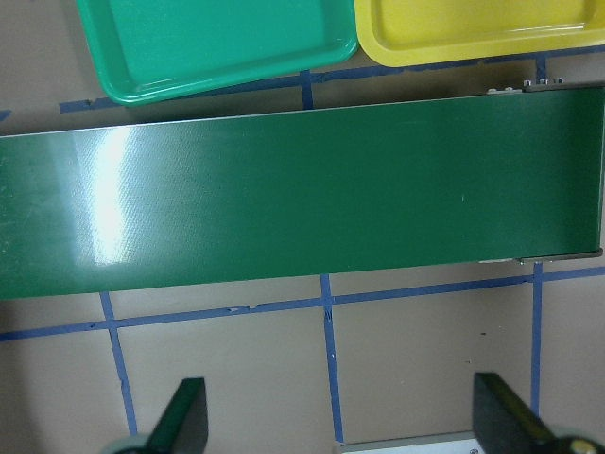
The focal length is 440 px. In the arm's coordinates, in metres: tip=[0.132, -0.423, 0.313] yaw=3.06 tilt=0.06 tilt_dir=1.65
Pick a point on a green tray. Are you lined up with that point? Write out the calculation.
Green tray: pixel (156, 49)
Where the gripper would land: (315, 245)
Offset right in the picture ≈ -0.150 m
Offset up in the picture ≈ 0.187 m
Picture right, in the arm's axes = (cos(yaw), sin(yaw)) = (cos(3.06), sin(3.06)) = (-0.997, 0.082)
Picture up, in the arm's axes = (-sin(yaw), cos(yaw)) = (-0.082, -0.997)
Move = offset right × picture right + offset up × picture up = -0.150 × (-0.997, 0.082) + 0.187 × (-0.082, -0.997) = (0.134, -0.199) m
Goal = tip + move = (0.132, -0.423) + (0.134, -0.199) = (0.266, -0.622) m
Length of the move = √(0.134² + (-0.199)²) = 0.240 m
Lined up (within 0.02 m)? 0.240 ≥ 0.02, so no
